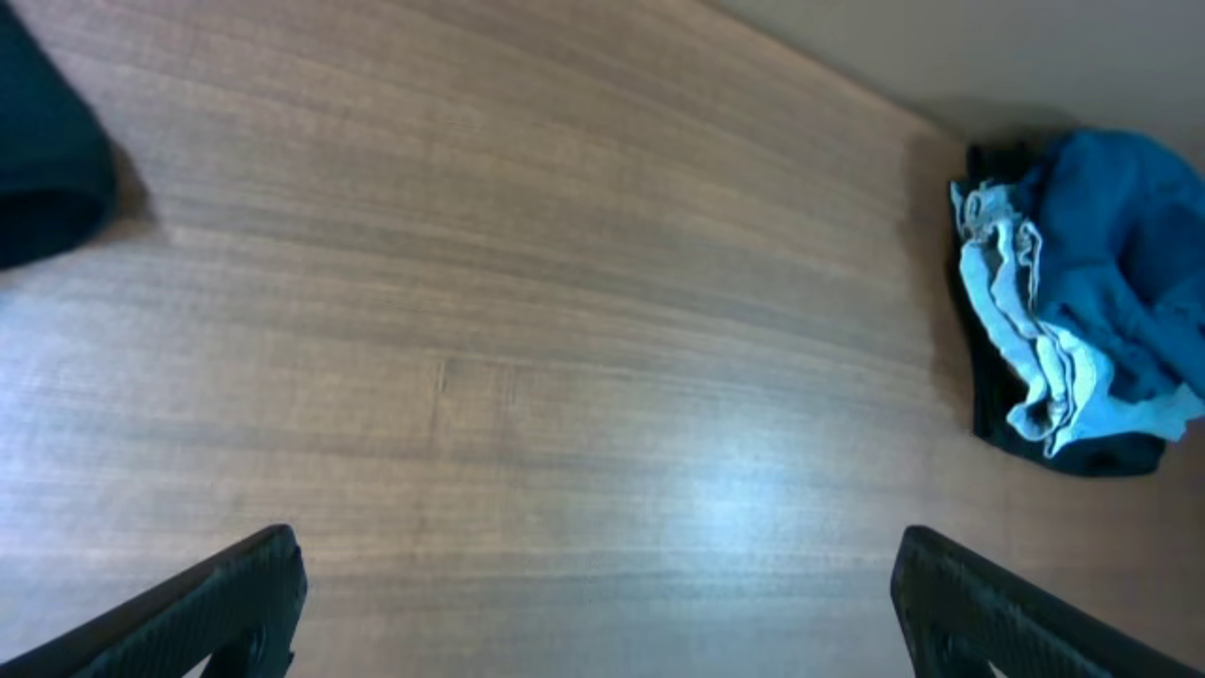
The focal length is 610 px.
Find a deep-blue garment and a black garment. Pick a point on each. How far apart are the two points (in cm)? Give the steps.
Deep-blue garment: pixel (1115, 194), depth ≈ 46.1 cm
Black garment: pixel (57, 157), depth ≈ 21.8 cm
Difference in the image plane ≈ 59.0 cm
Depth difference = 46.1 - 21.8 = 24.3 cm
Total distance = √(difference in the image plane² + depth difference²) = √(59.0² + 24.3²) = 63.8 cm
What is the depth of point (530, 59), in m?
0.35
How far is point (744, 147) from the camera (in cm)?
42.5
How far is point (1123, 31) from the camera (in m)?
0.43
